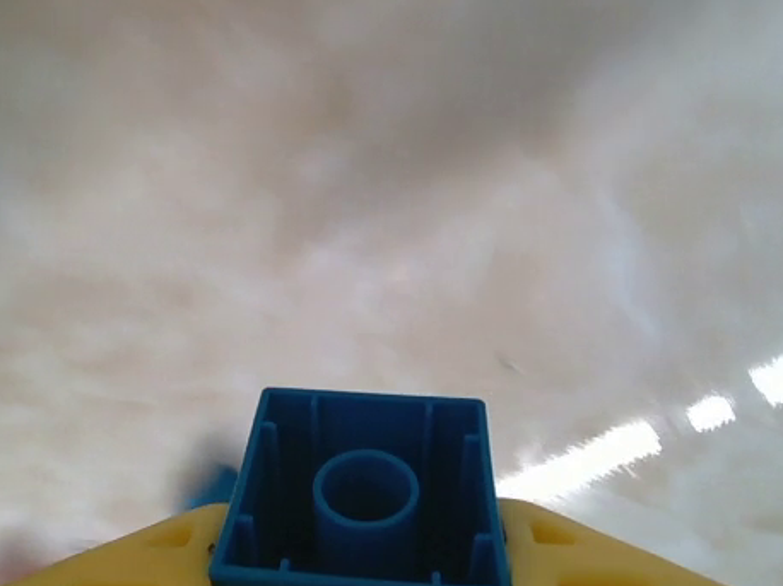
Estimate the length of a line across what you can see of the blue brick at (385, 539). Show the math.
Physical span ≈ 3.1 cm
Opposite edges: (219, 539), (503, 539)
Apparent span = 503 - 219 = 284 px
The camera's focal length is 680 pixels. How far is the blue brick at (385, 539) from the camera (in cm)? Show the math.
Depth = focal length × physical span / apparent span = 680 × 3.1 / 284 = 7.4 cm
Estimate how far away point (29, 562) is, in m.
0.23
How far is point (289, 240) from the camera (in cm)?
17.8
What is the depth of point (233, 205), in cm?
17.9
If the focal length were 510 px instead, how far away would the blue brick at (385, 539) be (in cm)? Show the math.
Depth = focal length × physical span / apparent span = 510 × 3.1 / 284 = 5.6 cm
